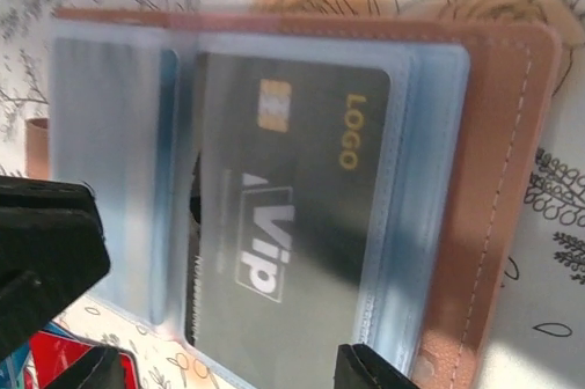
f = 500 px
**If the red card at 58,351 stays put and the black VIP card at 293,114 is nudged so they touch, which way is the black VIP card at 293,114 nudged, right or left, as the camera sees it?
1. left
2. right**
1. left

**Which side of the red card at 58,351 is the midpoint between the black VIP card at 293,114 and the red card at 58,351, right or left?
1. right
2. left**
1. right

